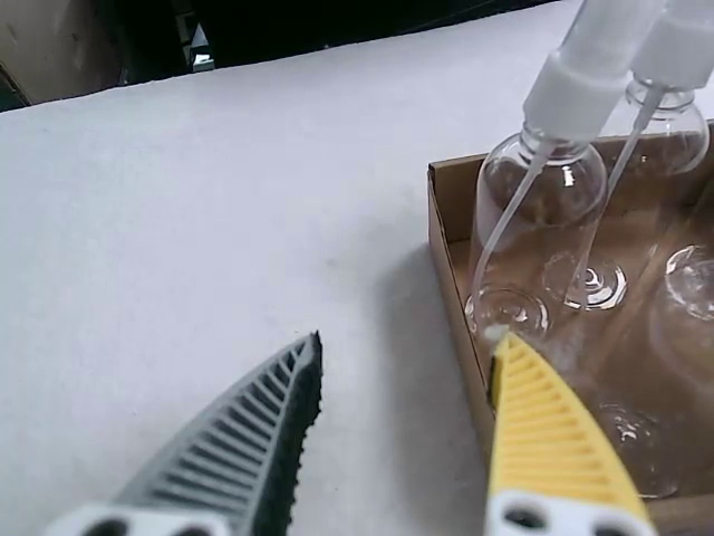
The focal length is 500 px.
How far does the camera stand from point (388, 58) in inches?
15.52

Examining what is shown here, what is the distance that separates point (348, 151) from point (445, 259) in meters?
0.142

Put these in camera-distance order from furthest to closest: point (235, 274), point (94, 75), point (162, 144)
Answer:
point (94, 75) → point (162, 144) → point (235, 274)

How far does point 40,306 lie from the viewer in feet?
0.878

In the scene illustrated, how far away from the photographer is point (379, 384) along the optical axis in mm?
219

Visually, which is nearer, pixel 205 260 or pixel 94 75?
pixel 205 260

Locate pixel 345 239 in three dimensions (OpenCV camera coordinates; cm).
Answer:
(-0.7, -1.7, 27.6)

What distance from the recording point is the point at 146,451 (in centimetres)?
21.0

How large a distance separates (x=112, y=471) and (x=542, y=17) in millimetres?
432

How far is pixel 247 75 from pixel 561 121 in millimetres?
307

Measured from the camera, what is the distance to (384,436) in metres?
0.204

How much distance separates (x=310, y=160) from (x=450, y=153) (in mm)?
89

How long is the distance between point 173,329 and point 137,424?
4.8 centimetres

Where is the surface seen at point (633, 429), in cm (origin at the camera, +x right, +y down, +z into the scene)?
(10.7, 6.2, 19.6)

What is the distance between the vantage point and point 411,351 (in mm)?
228

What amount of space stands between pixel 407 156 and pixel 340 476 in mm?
197

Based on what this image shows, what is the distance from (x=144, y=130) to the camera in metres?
0.365

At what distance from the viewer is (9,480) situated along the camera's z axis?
20.7 cm

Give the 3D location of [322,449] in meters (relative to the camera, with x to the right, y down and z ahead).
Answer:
(-0.014, 0.072, 0.203)

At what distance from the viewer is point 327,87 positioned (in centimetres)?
37.6

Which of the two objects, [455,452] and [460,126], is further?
[460,126]

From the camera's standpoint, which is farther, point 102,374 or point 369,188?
point 369,188

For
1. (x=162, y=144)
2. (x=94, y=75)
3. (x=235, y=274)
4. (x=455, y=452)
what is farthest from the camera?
(x=94, y=75)
